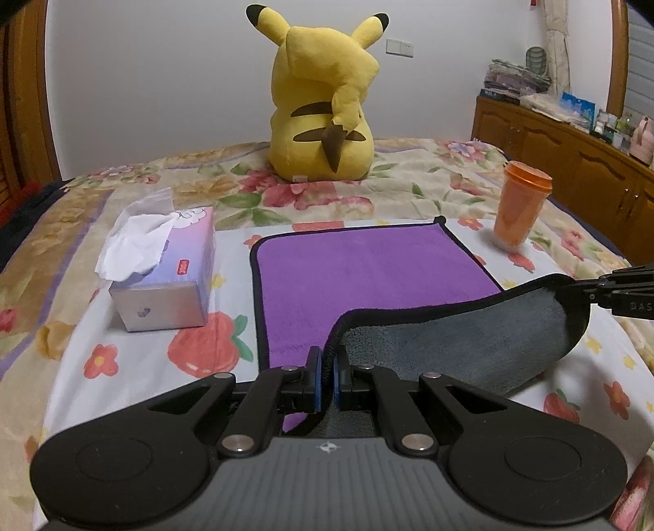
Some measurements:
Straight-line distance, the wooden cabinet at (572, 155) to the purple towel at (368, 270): 55.6 inches.
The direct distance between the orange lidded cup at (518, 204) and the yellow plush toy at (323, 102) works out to 16.4 inches.
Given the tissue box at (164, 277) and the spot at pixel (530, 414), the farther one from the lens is the tissue box at (164, 277).
